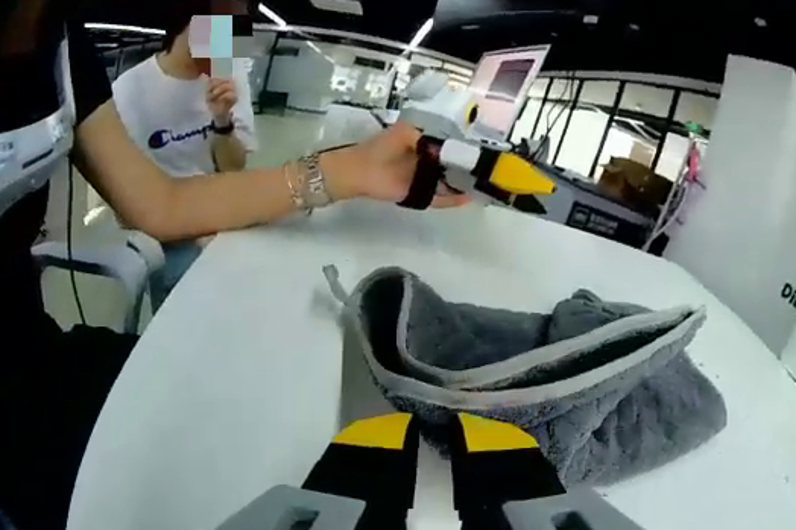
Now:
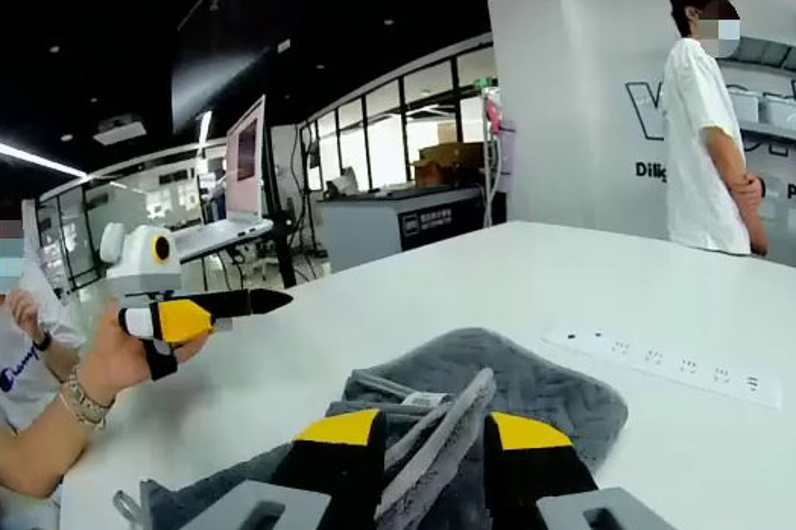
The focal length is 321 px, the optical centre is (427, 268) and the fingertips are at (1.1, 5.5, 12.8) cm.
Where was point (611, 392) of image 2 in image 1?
[724, 404]
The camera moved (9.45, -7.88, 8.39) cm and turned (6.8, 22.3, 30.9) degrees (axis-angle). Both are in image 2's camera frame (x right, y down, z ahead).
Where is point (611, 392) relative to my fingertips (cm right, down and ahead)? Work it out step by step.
Same point in image 1: (724, 404)
Lens distortion: too large to triangulate
Depth: about 20.5 cm
Right of the camera: about 14.2 cm
Down from the camera: about 9.6 cm
Offset = (right, down, depth) - fingertips = (14.2, 9.6, 20.5) - (1.1, 5.5, 12.8) = (13.1, 4.1, 7.7) cm
Would the fingertips close on that exact spot? no
